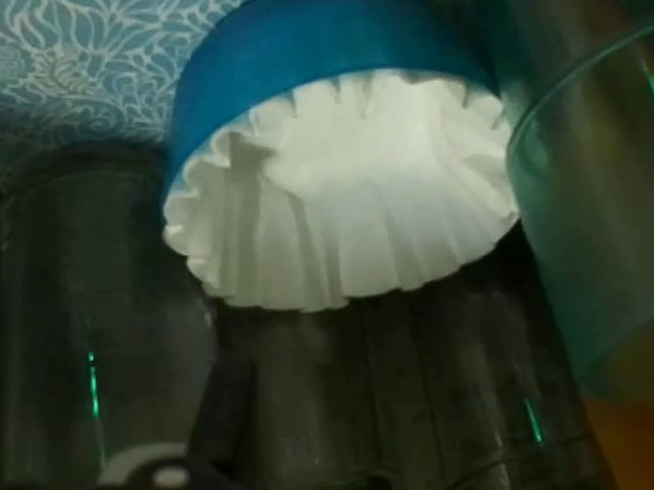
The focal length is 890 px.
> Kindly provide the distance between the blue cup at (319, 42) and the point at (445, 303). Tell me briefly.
Roughly 12.8 cm in a straight line.
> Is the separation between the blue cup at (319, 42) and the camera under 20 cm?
No
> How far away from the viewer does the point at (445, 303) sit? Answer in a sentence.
The camera is 33.6 cm from the point at (445, 303).
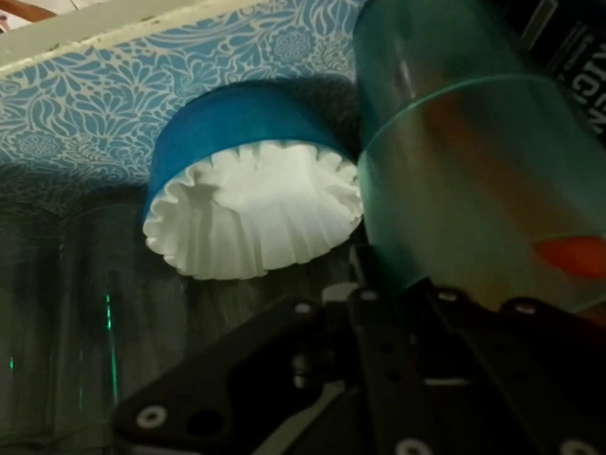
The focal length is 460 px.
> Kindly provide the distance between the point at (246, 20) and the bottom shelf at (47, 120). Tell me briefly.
Roughly 10.5 cm in a straight line.
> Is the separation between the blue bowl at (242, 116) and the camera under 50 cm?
Yes
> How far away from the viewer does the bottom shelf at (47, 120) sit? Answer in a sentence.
The camera is 21.7 cm from the bottom shelf at (47, 120).
